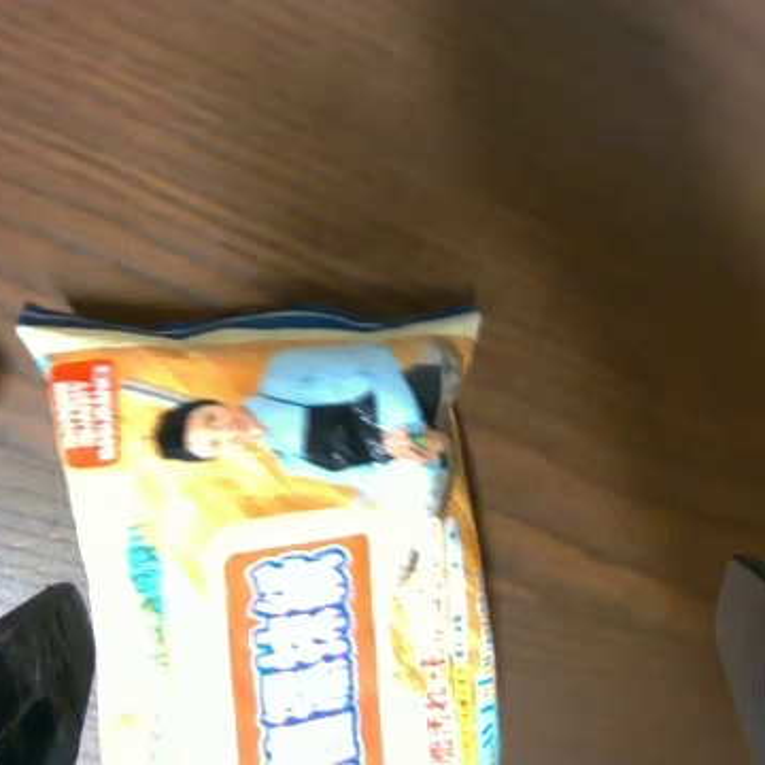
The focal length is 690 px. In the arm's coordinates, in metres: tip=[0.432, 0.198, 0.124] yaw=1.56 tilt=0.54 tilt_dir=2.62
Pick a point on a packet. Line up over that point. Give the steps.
Packet: pixel (258, 428)
Going straight down, the gripper lands at: (289, 522)
Error right in the image ≈ -0.008 m
Error up in the image ≈ 0.025 m
Image right, in the arm's axes = (cos(yaw), sin(yaw)) = (cos(1.56), sin(1.56)) = (0.011, 1.000)
Image up, in the arm's axes = (-sin(yaw), cos(yaw)) = (-1.000, 0.011)
Move = error right · image right + error up · image up = -0.008 · (0.011, 1.000) + 0.025 · (-1.000, 0.011) = (-0.025, -0.008) m
Goal = tip + move = (0.432, 0.198) + (-0.025, -0.008) = (0.407, 0.190) m
Distance to move = √((-0.025)² + (-0.008)²) = 0.026 m
Lined up to begin with (within 0.02 m)? 0.026 ≥ 0.02, so no
